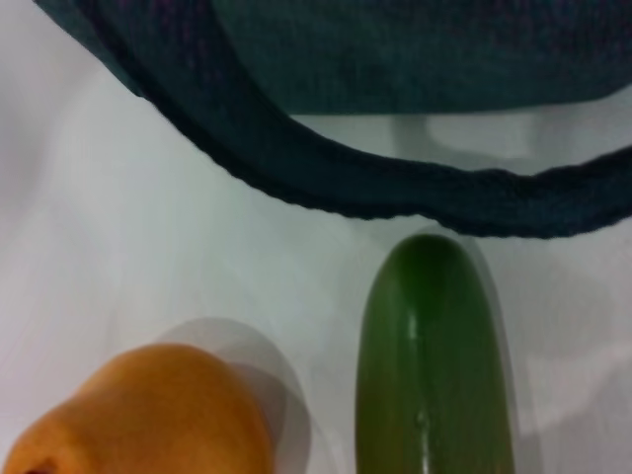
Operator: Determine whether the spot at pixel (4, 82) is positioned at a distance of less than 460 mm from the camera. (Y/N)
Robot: Y
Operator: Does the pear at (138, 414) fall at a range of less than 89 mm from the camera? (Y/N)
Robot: N
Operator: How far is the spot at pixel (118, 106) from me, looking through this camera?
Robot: 258 mm
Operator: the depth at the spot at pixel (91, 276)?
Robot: 250 mm
